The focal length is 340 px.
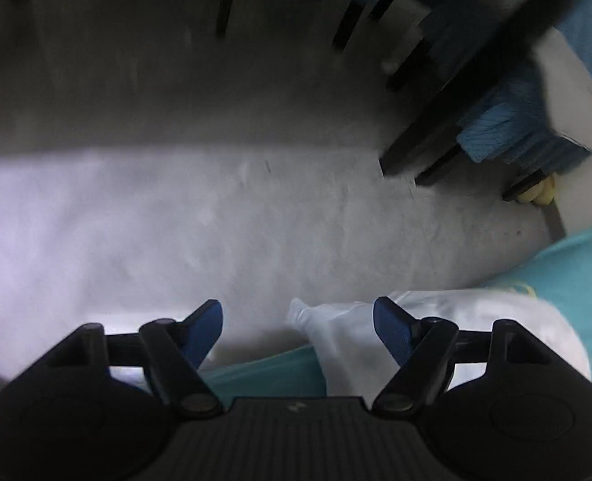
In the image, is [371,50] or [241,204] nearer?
[241,204]

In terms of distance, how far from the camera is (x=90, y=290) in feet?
1.621

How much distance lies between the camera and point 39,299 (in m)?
0.454

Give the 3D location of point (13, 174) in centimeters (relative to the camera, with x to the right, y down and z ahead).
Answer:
(-56.8, -12.5, 48.6)

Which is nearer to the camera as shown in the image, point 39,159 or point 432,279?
point 39,159

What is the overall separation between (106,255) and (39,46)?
25.85 inches

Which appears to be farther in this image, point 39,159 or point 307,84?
point 307,84

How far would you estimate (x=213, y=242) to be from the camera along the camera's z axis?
591 mm

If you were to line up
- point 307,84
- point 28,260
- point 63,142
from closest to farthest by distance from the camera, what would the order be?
point 28,260, point 63,142, point 307,84

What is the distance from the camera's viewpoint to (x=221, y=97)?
0.699 m

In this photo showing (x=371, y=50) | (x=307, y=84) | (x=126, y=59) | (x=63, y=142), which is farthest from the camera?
(x=371, y=50)

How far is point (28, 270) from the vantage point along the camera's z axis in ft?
1.501

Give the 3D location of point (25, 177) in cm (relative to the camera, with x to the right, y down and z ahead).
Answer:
(-53.9, -12.0, 49.6)

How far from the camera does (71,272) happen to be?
48.9 cm

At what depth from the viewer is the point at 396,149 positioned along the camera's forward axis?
28.27 inches

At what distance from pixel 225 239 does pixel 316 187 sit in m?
0.225

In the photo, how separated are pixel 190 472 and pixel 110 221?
0.594 meters

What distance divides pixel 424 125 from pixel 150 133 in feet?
1.863

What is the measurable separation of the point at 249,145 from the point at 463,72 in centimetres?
45.4

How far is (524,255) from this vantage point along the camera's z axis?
2.854 feet

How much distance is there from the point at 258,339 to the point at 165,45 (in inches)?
28.78

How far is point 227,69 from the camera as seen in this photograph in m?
0.733

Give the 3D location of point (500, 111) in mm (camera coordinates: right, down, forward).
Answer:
(378, -236, 503)
